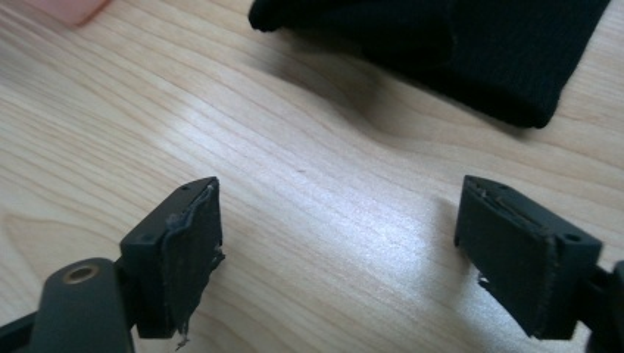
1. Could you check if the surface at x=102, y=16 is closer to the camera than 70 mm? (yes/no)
No
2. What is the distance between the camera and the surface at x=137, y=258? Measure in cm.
The surface at x=137, y=258 sits about 6.1 cm away.
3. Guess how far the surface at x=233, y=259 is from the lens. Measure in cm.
It's roughly 10.8 cm from the lens.
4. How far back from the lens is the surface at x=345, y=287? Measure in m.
I'd say 0.103 m.
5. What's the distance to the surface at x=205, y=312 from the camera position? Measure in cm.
It's roughly 10.3 cm from the lens.
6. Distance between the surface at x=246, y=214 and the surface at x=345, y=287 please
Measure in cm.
About 4.2 cm, straight-line.
